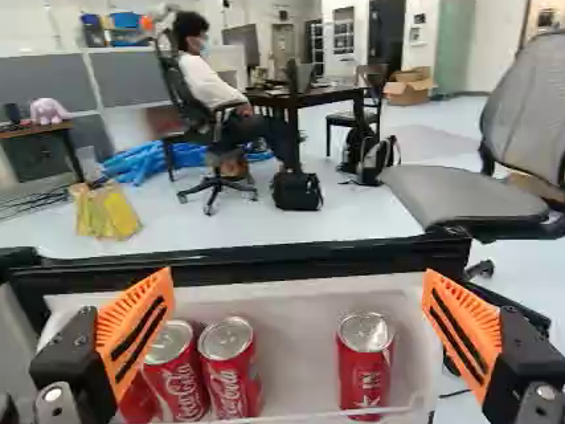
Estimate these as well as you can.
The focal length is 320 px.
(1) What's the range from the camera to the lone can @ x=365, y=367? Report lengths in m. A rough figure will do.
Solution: 0.3 m
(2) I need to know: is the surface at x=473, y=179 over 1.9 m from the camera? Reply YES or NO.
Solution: NO
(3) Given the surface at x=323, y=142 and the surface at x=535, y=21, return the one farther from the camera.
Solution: the surface at x=535, y=21
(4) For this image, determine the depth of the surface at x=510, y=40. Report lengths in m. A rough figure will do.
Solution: 5.4 m
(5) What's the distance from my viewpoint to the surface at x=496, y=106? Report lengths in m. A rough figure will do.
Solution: 1.2 m
